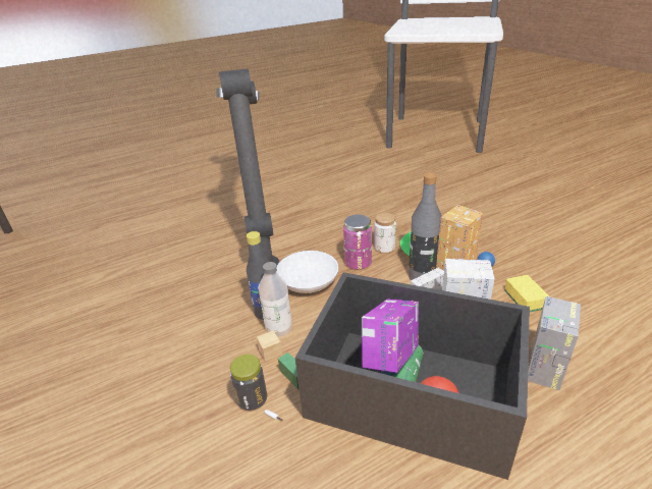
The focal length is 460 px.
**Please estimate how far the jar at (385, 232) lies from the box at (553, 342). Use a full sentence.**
The estimated distance from the box at (553, 342) to the jar at (385, 232) is 22 inches.

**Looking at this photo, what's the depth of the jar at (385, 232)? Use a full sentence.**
The photo places the jar at (385, 232) at a depth of 52 inches.

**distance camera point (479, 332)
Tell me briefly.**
Point (479, 332) sits 37 inches from the camera.

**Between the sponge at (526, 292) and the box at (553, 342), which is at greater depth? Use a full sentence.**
Comparing the box at (553, 342) and the sponge at (526, 292), the more distant object is the sponge.

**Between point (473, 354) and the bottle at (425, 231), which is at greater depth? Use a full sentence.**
Of point (473, 354) and the bottle at (425, 231), the one sitting further away is the bottle at (425, 231).

